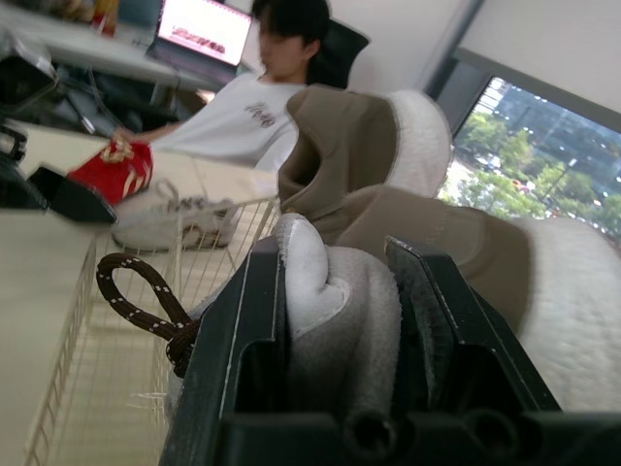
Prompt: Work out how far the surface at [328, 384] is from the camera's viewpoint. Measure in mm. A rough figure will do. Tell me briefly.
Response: Roughly 67 millimeters from the viewpoint.

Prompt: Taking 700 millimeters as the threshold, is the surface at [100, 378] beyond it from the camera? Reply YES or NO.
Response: NO

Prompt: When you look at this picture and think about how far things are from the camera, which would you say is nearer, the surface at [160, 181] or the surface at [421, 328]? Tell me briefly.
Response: The surface at [421, 328].

